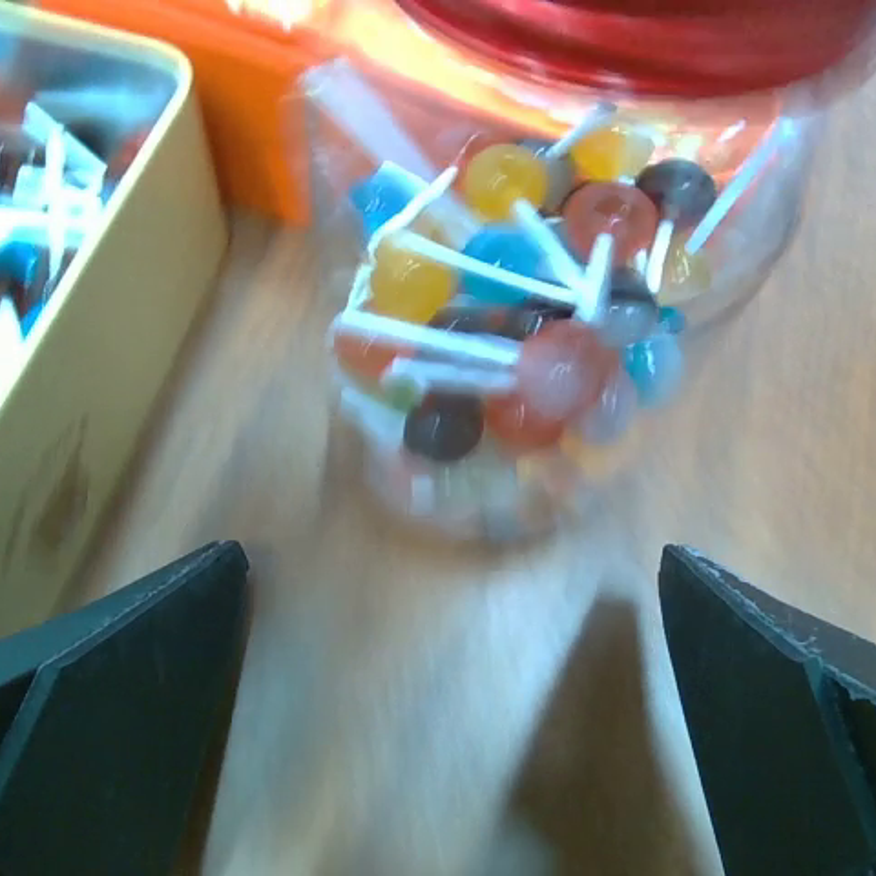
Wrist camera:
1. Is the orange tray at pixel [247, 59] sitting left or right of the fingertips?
left
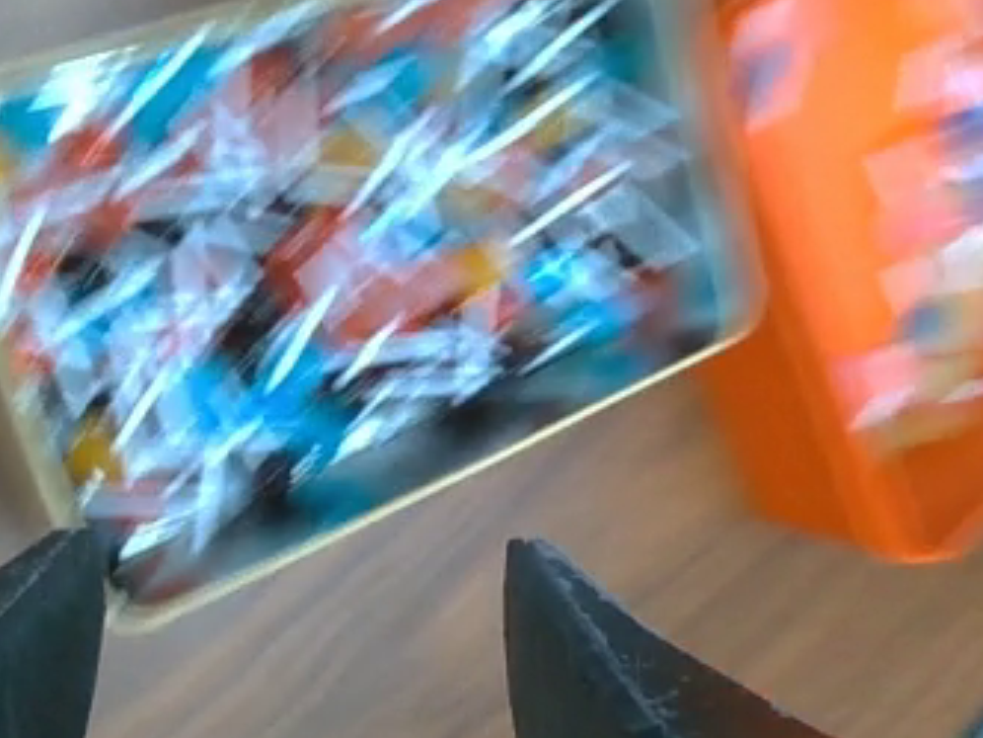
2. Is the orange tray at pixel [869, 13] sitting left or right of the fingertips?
right
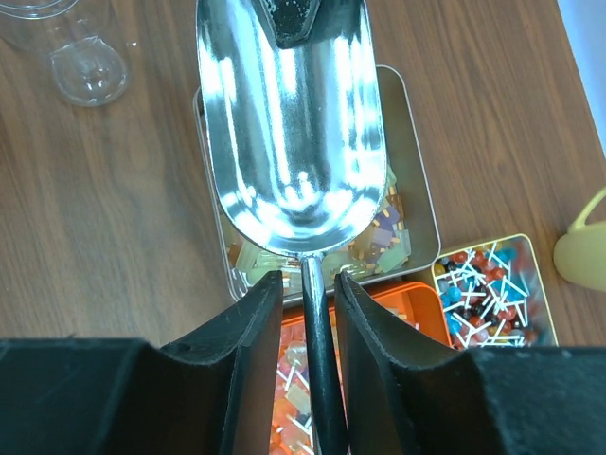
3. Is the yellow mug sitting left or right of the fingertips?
right
